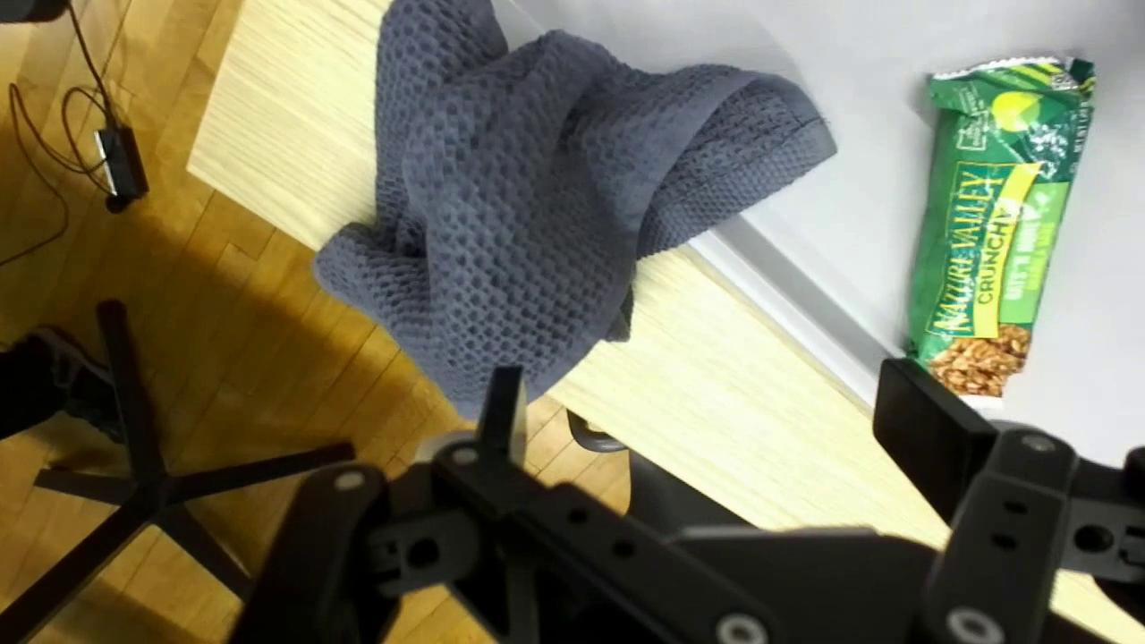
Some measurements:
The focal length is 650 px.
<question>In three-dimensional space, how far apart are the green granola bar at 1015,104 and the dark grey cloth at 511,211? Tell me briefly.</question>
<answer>Around 17.2 centimetres.</answer>
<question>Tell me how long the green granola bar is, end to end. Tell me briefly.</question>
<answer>close to 12.5 centimetres</answer>
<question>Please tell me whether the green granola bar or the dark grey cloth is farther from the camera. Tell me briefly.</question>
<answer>The green granola bar, by depth.</answer>
